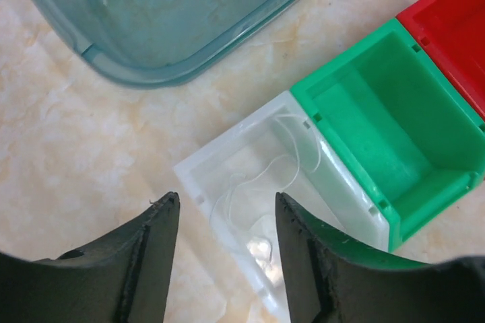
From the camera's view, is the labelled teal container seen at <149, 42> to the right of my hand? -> No.
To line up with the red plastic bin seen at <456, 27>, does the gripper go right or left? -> Right.
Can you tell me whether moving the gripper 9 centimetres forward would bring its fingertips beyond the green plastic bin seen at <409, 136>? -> No.
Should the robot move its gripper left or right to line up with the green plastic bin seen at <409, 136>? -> Right.
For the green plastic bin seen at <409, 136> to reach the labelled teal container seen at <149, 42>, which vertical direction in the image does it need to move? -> Up.
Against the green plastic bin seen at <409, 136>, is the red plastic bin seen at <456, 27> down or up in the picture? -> Up.
